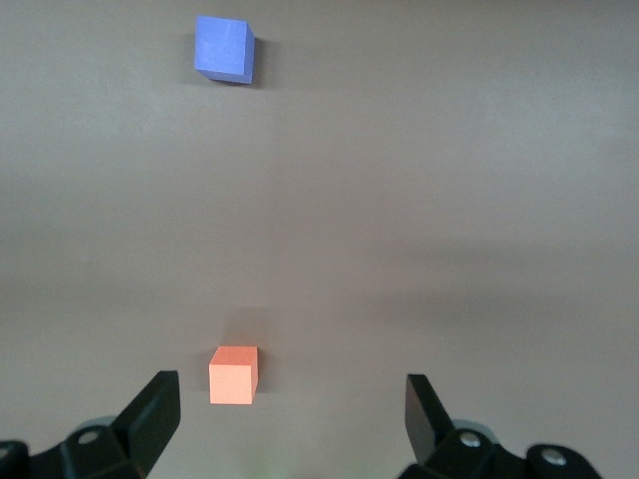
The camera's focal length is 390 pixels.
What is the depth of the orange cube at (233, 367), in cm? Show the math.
Real span ≈ 8.4 cm
Endpoints: (233, 346), (233, 404)
Span in pixels = 404 - 346 = 58 px
Distance from the camera = focal length × real span / span in pixels = 390 × 8.4 / 58 = 56.5 cm
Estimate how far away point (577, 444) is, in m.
0.654
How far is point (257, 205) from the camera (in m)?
0.558
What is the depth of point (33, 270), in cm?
57.4
